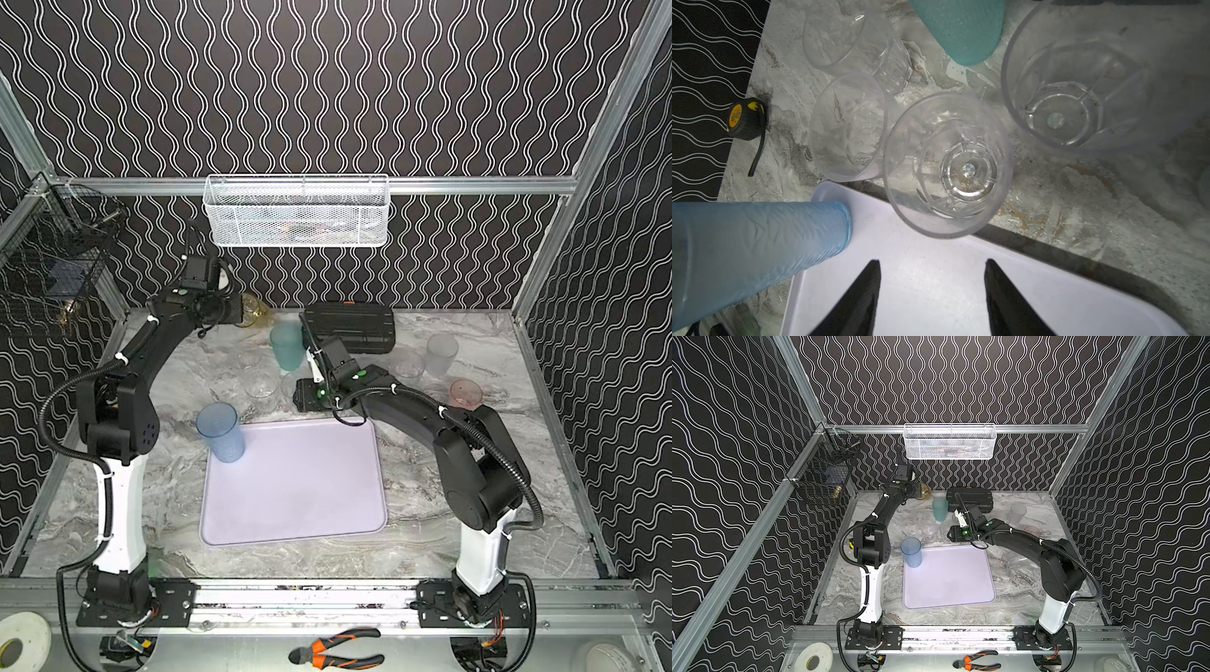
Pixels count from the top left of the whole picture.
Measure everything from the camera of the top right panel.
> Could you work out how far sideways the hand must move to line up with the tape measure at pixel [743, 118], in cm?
Left by 33.2 centimeters
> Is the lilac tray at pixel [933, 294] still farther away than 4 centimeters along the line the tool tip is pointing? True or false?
True
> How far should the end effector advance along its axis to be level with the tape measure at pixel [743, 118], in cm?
26.1 centimeters
